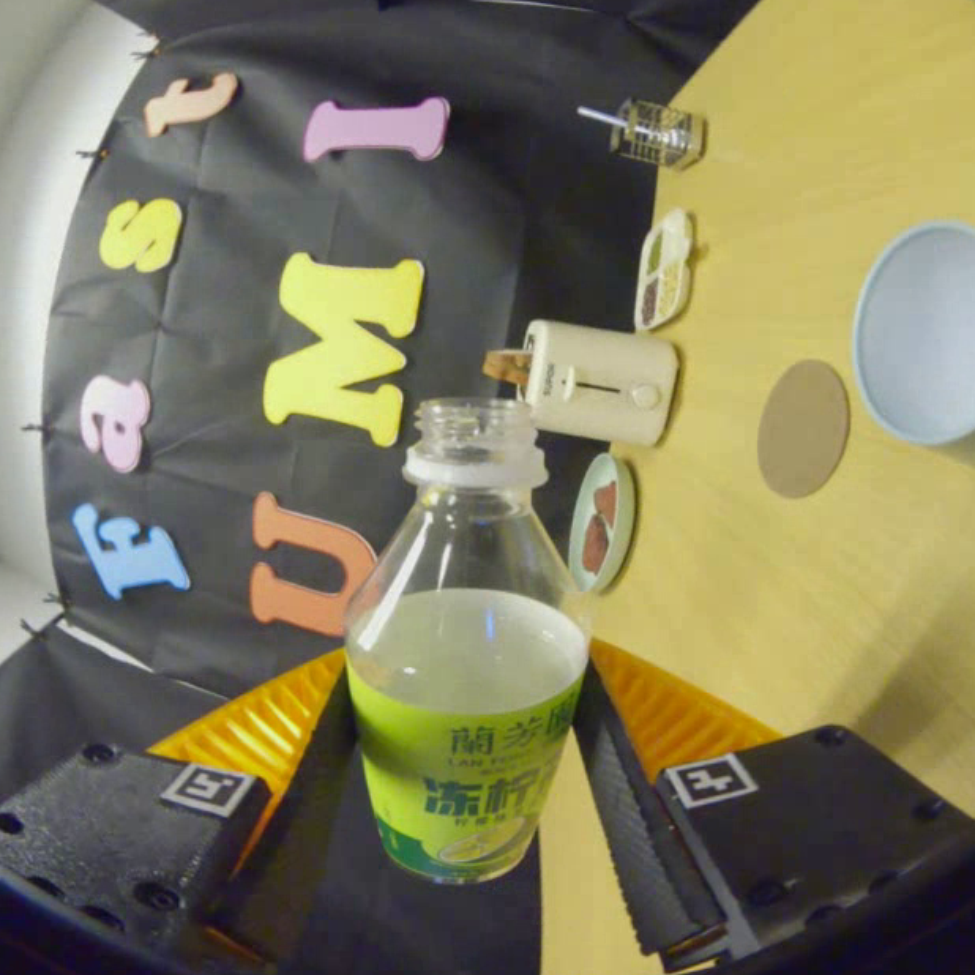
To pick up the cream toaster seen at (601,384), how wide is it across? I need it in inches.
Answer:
6.0
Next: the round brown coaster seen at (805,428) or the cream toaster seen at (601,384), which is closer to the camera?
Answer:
round brown coaster
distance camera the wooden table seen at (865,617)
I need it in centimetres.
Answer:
19.7
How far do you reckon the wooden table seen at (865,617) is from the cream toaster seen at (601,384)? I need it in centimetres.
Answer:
35.9
